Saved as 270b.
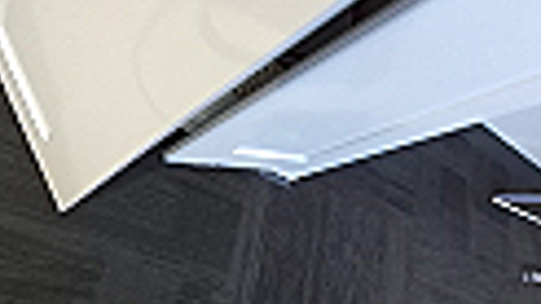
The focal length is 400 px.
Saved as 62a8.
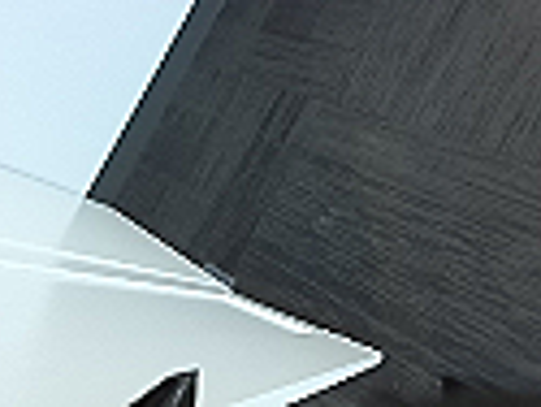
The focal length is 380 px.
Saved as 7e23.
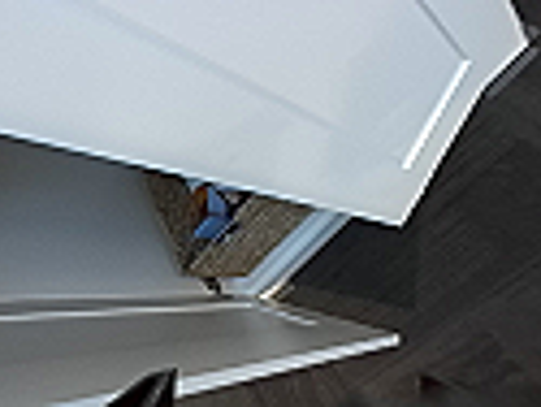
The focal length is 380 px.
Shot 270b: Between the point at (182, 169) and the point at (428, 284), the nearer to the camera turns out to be the point at (182, 169).
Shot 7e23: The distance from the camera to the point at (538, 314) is 67 cm.
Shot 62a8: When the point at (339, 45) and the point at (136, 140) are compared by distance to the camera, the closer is the point at (339, 45).
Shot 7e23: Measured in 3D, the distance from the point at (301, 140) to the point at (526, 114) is 49 cm.
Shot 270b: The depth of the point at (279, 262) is 99 cm.
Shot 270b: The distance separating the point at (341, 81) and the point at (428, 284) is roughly 106 cm.
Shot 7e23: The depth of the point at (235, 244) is 88 cm.
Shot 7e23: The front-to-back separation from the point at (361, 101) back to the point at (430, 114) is 13 cm.
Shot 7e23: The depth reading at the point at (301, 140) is 47 cm.
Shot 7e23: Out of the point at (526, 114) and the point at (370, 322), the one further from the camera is the point at (370, 322).
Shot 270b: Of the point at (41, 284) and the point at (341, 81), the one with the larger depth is the point at (41, 284).
